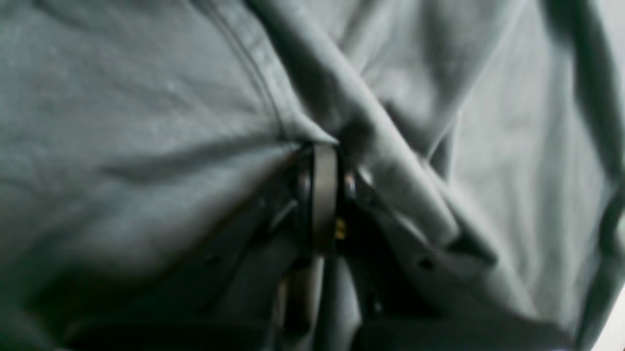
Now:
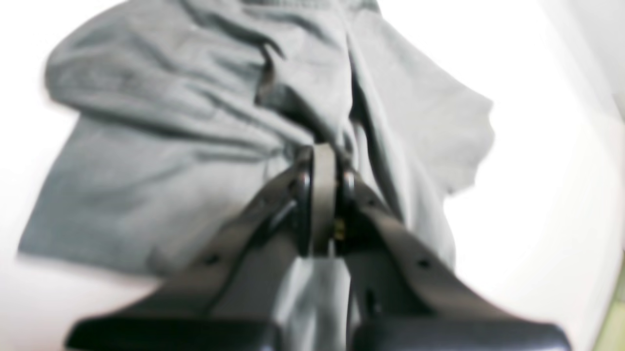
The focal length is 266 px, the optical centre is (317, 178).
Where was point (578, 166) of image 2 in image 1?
out of view
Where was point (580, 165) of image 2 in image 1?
out of view
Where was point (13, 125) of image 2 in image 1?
out of view
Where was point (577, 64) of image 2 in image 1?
out of view
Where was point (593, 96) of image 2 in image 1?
out of view
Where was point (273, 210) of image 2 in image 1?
on the gripper
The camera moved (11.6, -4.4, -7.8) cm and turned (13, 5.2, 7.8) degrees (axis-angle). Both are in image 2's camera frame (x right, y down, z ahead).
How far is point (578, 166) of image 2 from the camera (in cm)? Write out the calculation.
Match in image 1: out of view, so can't triangulate
Estimated depth ~ 37.5 cm
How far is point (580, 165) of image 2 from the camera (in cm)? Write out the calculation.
Match in image 1: out of view, so can't triangulate
Estimated depth ~ 37.8 cm
